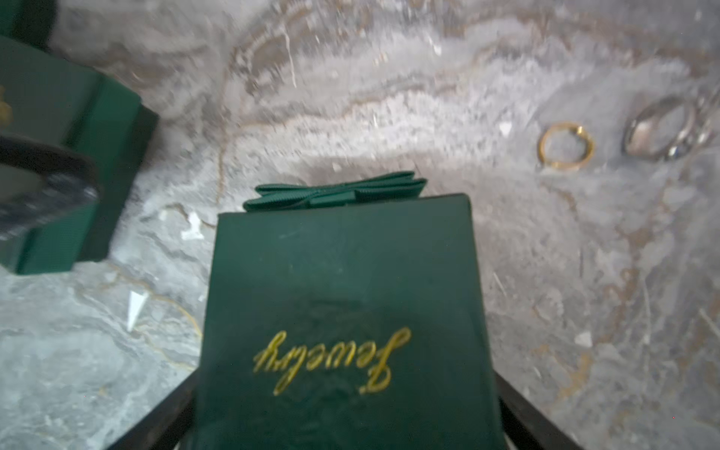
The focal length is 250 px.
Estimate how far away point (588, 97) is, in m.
0.111
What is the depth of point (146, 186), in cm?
13.8
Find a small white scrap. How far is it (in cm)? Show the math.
Pixel: (191, 235)
Opposite edges: (191, 212), (192, 239)
Span in the image = √((192 − 191)² + (239 − 212)²) = 27 px
Actual span ≈ 1.3 cm
Distance from the camera = focal length × actual span / span in the image = 250 × 1.3 / 27 = 12.0 cm
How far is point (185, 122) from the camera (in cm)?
13.8
